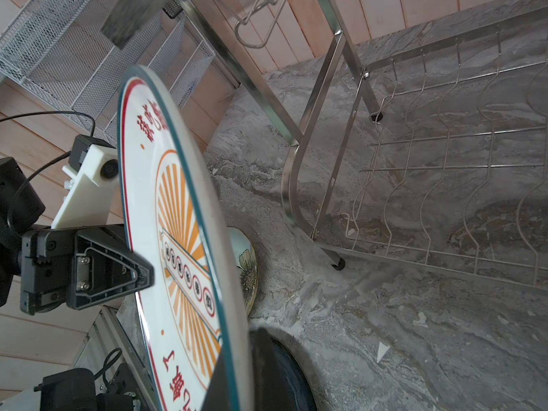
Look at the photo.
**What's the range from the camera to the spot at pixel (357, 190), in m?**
0.386 meters or so.

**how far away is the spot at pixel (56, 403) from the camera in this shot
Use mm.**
About 311 millimeters from the camera.

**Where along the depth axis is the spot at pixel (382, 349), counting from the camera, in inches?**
Estimated at 11.2 inches.

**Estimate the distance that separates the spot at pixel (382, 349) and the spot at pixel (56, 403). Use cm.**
Somewhere around 40.6 centimeters.

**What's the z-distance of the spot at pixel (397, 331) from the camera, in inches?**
Maybe 11.2 inches.

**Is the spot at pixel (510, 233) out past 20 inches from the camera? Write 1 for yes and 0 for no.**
0

